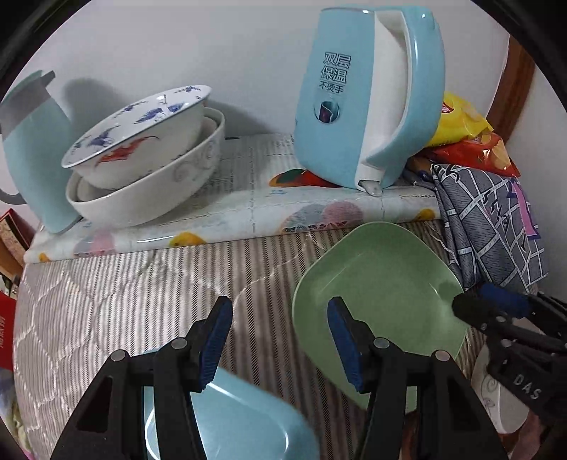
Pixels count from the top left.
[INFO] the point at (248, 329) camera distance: 161 mm
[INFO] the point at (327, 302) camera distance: 171 mm
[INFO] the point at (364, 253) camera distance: 188 mm
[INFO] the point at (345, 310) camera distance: 101 mm
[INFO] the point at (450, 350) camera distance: 143 mm
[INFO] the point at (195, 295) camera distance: 173 mm
